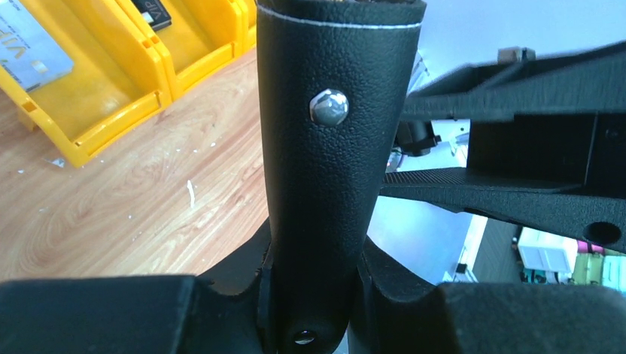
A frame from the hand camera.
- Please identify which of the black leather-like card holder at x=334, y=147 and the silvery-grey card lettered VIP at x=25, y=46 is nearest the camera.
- Between the black leather-like card holder at x=334, y=147 and the silvery-grey card lettered VIP at x=25, y=46, the one that comes first in depth is the black leather-like card holder.
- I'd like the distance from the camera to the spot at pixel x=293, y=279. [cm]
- The estimated depth of the spot at pixel x=293, y=279 from the camera is 7.7 cm.
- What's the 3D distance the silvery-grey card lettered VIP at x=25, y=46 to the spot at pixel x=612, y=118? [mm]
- The estimated distance from the spot at pixel x=612, y=118 to the silvery-grey card lettered VIP at x=25, y=46 is 427 mm.
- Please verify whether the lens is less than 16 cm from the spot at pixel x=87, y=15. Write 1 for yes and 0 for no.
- 0
